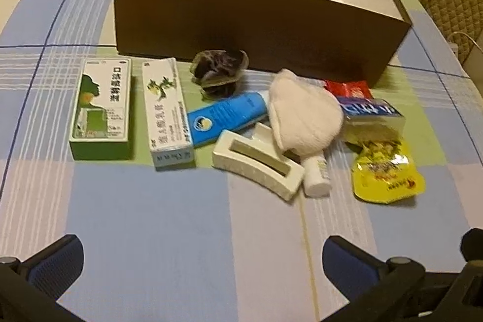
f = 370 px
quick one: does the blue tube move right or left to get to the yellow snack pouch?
right
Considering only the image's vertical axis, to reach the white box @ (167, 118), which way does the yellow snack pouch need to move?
up
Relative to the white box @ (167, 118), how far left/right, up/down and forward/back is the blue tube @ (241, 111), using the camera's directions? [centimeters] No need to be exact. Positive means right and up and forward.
(7, 1, 3)
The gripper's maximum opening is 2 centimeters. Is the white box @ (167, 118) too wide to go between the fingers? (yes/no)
yes
